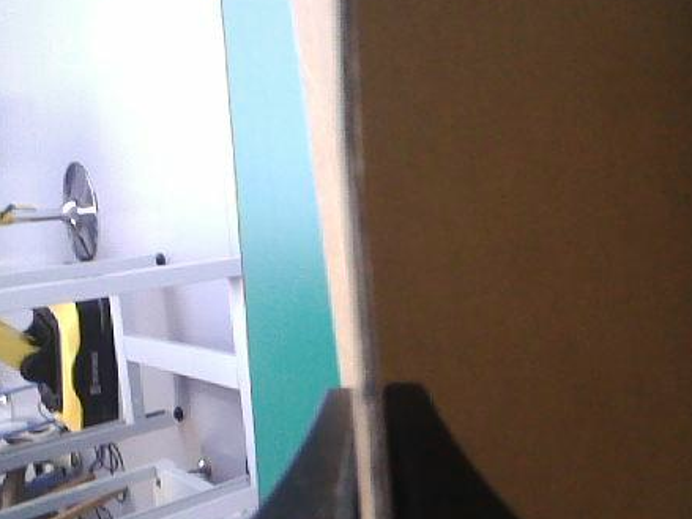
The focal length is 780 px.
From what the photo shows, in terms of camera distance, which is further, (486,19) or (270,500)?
(486,19)

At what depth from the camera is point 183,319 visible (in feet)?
8.411

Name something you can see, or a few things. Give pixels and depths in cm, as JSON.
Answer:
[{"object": "brown wall", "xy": [550, 215], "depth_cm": 18.9}]

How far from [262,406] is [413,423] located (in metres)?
0.500

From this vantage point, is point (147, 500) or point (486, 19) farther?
point (147, 500)

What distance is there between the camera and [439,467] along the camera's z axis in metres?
0.091

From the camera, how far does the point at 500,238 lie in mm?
179

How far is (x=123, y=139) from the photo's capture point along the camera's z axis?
2894 mm

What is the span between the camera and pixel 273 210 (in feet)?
1.734

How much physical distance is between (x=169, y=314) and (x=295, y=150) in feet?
7.360

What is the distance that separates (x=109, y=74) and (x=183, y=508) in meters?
1.696

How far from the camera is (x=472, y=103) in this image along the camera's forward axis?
0.177 meters

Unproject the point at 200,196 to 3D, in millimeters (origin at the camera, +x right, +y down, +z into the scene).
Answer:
(-456, -200, 2467)

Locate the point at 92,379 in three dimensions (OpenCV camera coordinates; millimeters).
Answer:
(-1000, 473, 3138)

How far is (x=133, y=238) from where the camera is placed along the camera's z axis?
9.610 feet

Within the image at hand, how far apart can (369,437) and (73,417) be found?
330.6 centimetres

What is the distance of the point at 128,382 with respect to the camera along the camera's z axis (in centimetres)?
276.0
